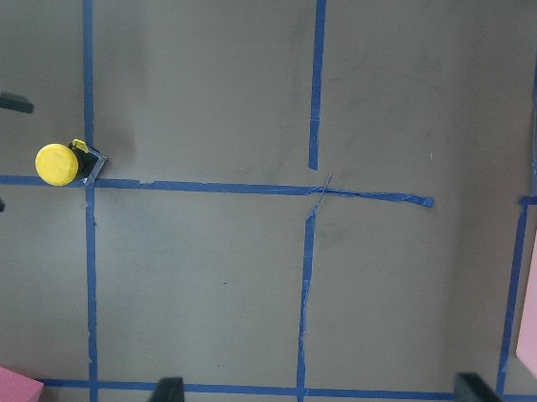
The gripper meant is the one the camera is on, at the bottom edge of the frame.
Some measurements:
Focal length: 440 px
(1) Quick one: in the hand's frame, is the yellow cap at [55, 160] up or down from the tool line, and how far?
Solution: 9.2 centimetres up
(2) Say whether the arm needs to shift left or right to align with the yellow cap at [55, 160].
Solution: left
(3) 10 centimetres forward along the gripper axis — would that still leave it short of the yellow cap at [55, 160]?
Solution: Yes
